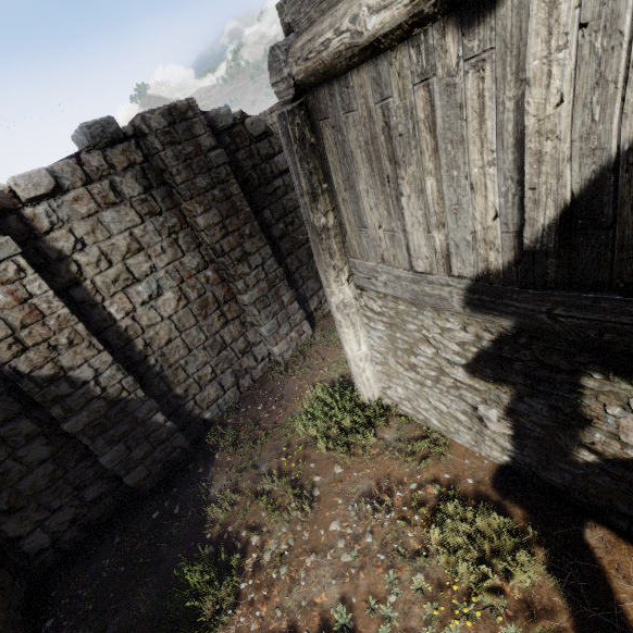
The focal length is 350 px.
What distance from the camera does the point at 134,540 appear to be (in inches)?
240

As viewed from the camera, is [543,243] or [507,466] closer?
[543,243]

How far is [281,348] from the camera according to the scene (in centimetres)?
915

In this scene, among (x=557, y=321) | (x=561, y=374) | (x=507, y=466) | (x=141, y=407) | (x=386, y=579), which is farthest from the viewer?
(x=141, y=407)

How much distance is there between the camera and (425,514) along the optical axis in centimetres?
452

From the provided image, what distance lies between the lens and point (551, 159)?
89.7 inches

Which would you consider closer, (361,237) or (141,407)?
(361,237)

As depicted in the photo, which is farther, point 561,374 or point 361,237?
point 361,237

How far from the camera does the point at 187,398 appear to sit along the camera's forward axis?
25.9 feet

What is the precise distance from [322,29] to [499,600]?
19.0 feet

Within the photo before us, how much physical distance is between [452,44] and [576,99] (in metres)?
0.94

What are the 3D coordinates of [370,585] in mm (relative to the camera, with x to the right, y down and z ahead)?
(643, 3229, 4131)

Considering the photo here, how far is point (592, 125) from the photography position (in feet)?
6.92

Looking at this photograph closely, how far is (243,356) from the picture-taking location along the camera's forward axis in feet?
29.0

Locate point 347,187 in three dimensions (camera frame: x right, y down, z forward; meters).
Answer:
(0.37, -1.54, 4.20)

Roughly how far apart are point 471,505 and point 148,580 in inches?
201

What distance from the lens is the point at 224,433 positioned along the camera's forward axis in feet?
25.6

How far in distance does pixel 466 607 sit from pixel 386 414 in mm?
2833

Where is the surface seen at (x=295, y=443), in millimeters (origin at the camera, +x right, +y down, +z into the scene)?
(-411, 2434, 6631)

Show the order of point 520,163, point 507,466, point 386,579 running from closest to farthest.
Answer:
point 520,163
point 386,579
point 507,466

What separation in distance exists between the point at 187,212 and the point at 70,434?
492 cm

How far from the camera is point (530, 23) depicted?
2.08m

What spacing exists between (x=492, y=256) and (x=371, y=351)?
119 inches
